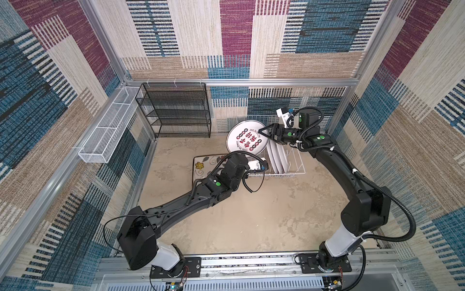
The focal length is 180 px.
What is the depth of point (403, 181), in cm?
72.3
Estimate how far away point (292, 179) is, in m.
1.005
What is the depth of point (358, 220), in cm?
46.4
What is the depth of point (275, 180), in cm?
100.3
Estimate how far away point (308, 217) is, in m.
0.875
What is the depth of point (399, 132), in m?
0.732
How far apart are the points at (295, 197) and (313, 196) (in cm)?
9.8
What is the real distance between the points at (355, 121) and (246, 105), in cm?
61.0
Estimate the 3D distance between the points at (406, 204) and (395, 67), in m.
0.544
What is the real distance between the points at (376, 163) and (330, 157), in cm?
48.9
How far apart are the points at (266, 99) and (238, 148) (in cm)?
43.0
